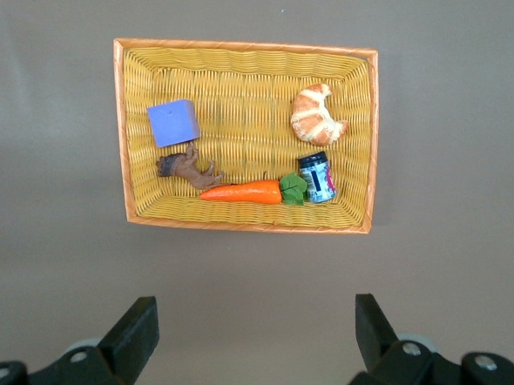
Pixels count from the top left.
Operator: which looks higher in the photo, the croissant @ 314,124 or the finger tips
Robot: the croissant @ 314,124
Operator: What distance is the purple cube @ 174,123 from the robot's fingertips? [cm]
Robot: 40.5 cm
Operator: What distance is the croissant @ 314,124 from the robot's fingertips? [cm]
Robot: 39.7 cm
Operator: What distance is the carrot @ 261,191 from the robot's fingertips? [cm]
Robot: 39.8 cm
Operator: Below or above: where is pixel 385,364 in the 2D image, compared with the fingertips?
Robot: below
